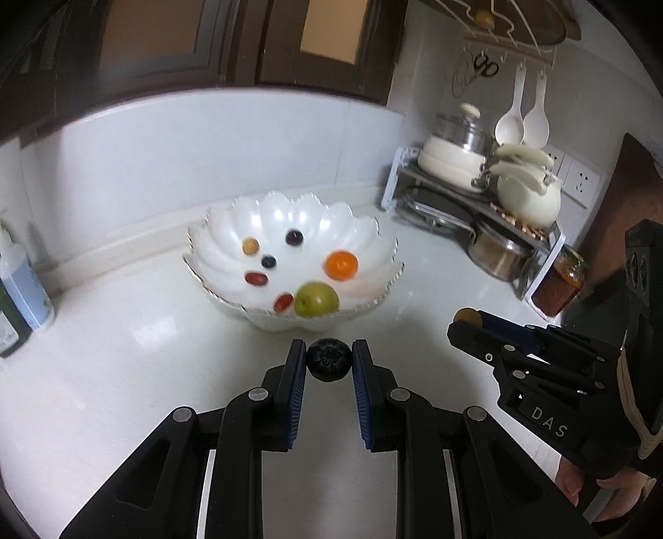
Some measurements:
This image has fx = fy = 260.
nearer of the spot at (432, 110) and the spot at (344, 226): The spot at (344, 226)
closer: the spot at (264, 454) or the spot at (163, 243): The spot at (264, 454)
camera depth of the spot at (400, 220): 23.1 in
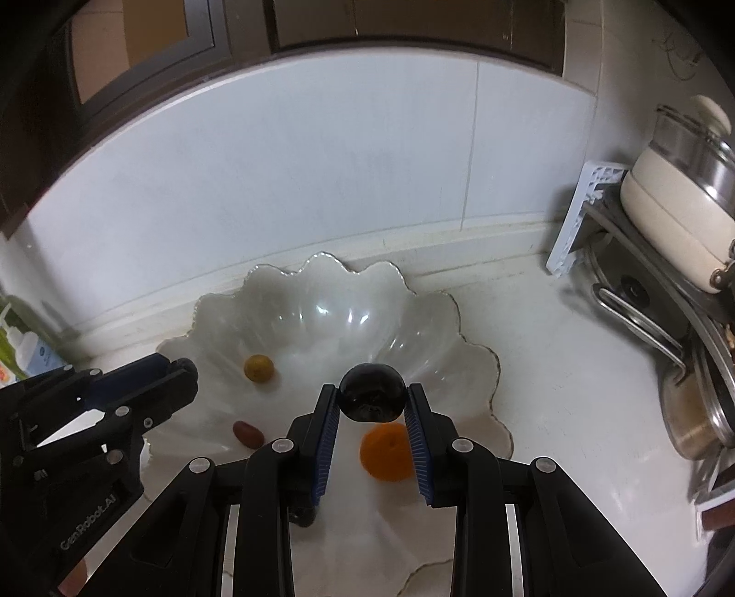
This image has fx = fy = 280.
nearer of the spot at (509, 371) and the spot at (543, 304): The spot at (509, 371)
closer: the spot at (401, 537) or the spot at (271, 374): The spot at (401, 537)
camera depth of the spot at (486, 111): 8.0 in
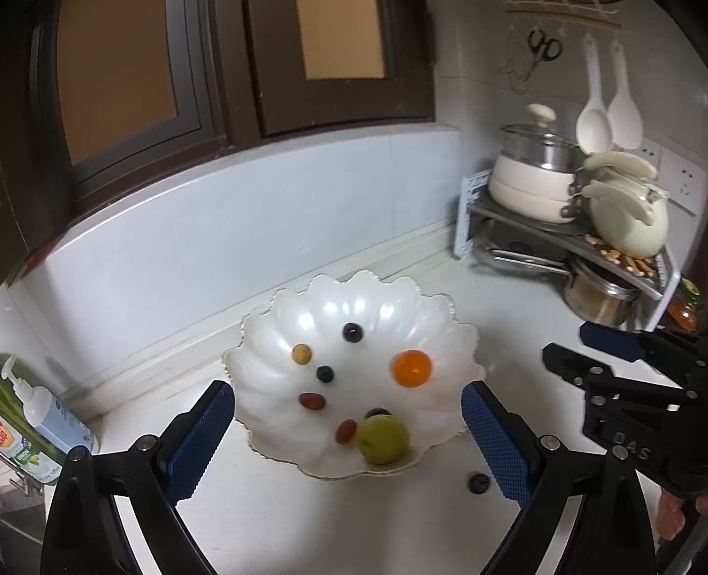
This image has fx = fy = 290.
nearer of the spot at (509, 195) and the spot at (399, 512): The spot at (399, 512)
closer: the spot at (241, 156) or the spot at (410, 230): The spot at (241, 156)
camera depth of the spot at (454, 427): 8.7 in
